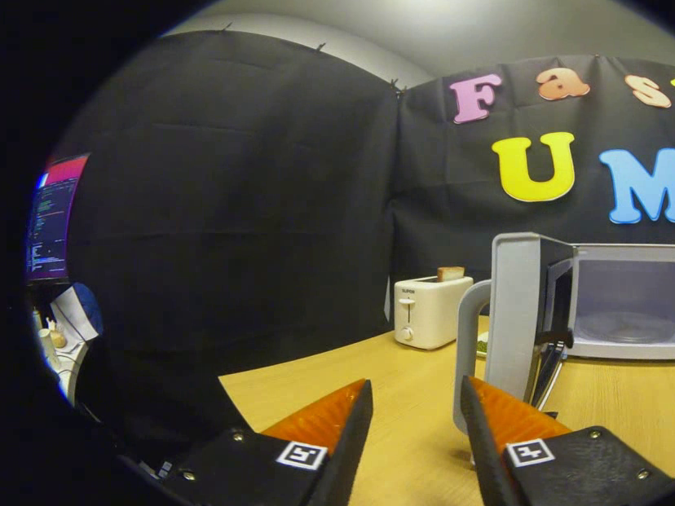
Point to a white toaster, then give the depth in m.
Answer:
(429, 310), 0.501 m

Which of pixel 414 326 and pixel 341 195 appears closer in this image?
pixel 414 326

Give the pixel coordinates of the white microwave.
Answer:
(655, 302)

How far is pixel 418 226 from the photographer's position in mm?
1033

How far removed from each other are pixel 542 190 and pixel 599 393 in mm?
769

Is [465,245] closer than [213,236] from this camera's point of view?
No

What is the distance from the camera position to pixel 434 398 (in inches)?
12.18

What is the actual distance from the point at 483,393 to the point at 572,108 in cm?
115.3

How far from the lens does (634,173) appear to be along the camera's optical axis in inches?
15.52

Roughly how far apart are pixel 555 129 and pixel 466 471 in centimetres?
112.8

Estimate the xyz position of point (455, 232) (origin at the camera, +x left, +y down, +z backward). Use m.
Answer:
(-0.430, -0.093, -0.919)

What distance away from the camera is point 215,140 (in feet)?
2.38

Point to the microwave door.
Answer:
(513, 323)

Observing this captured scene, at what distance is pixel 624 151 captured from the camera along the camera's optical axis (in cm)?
41.5

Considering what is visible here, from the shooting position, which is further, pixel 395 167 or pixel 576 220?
pixel 395 167

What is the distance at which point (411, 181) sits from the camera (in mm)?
1072

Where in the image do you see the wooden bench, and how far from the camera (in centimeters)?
[411, 461], 18.7 centimeters

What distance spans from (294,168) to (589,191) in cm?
98.7

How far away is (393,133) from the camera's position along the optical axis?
113.2cm

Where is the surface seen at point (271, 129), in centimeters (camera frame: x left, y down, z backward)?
(26.4, -48.7, -82.6)

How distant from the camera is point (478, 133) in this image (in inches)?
34.76
